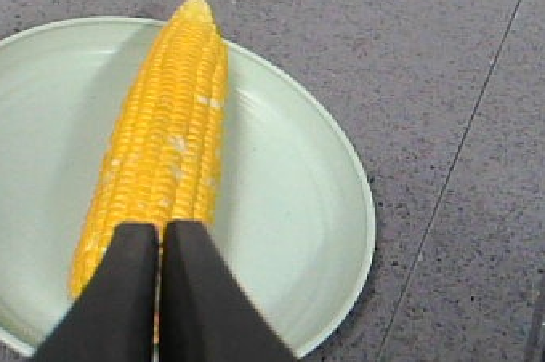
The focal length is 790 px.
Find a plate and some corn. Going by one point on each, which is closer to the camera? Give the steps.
Plate: at (8, 146), depth ≈ 35.4 cm
Corn: at (161, 162), depth ≈ 30.4 cm
Compare the depths: 30.4 < 35.4
Closer to the camera: corn
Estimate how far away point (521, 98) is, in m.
0.464
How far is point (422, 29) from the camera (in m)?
0.496
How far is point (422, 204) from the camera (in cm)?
38.7
